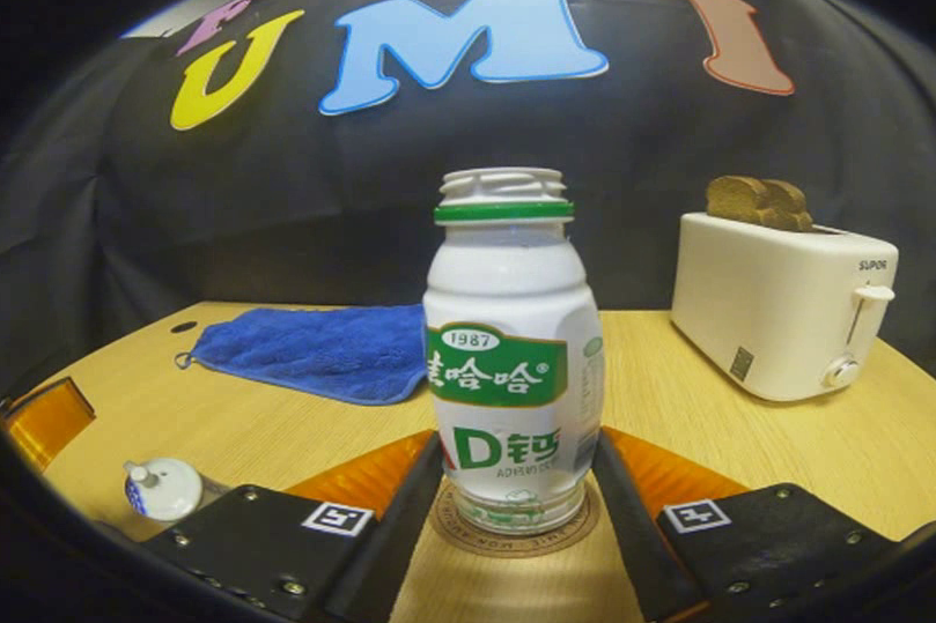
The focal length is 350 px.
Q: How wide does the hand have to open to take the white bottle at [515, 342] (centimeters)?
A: 5.4
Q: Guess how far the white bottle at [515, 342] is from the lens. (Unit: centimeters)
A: 9.4
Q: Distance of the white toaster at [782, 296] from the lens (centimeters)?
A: 17.3
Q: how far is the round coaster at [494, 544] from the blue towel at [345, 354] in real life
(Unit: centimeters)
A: 24.3
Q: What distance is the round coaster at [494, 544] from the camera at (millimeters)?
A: 132
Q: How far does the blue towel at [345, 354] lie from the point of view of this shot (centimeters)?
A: 31.1
